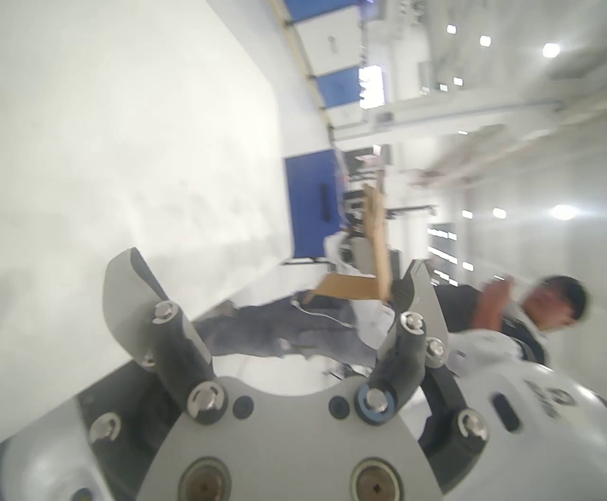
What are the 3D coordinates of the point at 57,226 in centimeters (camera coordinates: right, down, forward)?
(-21.4, -2.2, 19.1)

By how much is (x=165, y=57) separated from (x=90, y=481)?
2.585 feet

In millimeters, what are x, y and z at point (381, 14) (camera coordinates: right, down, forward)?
(1989, -5393, 4782)

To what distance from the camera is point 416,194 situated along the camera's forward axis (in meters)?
7.61

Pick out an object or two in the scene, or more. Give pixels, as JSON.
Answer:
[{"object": "carton", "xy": [377, 237]}]

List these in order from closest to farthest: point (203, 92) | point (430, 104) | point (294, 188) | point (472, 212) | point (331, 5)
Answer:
point (203, 92) → point (294, 188) → point (331, 5) → point (430, 104) → point (472, 212)

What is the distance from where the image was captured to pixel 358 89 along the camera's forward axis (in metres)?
4.93

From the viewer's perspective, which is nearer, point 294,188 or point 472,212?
point 294,188

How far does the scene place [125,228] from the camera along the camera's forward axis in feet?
0.84

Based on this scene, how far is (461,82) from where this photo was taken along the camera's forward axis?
572.4 cm

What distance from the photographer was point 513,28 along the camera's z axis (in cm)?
396.5

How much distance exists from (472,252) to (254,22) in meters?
7.66

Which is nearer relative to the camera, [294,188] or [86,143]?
[86,143]

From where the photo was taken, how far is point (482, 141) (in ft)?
20.23

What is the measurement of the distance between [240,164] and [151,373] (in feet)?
1.69

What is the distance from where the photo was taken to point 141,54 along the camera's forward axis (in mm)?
281

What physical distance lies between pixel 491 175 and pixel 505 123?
1.51 m

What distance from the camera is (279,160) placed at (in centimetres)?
78.2
